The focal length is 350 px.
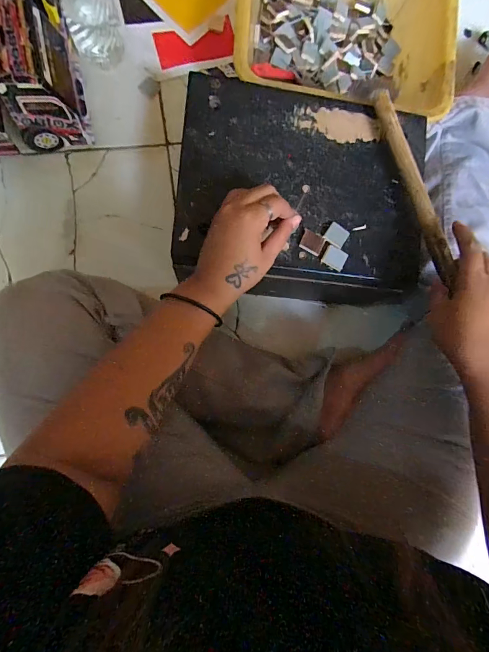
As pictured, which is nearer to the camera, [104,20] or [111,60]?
[104,20]

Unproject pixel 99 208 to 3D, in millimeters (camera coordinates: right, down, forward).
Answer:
(-204, -164, 503)

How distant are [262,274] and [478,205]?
33.3 centimetres

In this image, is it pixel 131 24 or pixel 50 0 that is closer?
pixel 50 0

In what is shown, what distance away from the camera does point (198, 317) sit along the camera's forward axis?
0.323m

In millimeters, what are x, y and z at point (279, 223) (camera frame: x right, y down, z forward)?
(34, -98, 338)

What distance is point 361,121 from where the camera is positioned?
0.404 m

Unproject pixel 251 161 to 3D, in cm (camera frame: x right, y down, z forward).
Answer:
(0.9, -17.7, 38.4)

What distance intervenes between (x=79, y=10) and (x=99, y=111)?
0.103m

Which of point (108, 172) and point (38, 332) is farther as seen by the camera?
point (108, 172)

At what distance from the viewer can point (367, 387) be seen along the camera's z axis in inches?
16.86

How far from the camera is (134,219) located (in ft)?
1.667

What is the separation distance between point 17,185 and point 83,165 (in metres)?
0.092

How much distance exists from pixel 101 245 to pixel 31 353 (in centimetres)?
21.6

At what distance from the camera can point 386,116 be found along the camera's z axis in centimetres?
38.1

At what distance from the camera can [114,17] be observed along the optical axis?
0.467 m

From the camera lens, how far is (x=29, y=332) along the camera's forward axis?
1.114ft

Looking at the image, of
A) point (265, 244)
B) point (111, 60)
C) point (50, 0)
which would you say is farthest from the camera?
point (111, 60)

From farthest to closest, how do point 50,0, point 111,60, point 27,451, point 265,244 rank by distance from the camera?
point 111,60 → point 50,0 → point 265,244 → point 27,451

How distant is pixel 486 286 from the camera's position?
0.989 ft

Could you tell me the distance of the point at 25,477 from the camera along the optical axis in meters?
0.238

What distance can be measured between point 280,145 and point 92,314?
27.1cm

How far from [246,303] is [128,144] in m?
0.283
